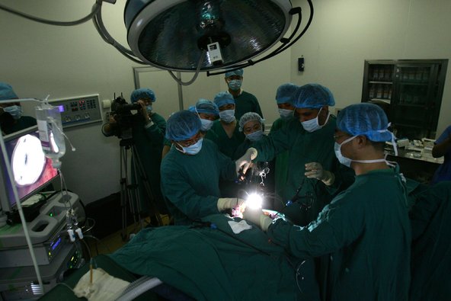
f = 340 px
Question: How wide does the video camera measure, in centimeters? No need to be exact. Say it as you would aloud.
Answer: Twenty-five centimetres

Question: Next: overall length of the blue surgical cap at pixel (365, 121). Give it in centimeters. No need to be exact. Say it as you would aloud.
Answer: Twenty-eight centimetres

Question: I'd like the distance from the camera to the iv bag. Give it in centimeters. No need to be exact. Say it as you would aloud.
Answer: One hundred thirty-three centimetres

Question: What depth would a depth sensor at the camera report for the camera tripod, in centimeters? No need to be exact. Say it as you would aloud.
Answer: Three hundred twenty-three centimetres

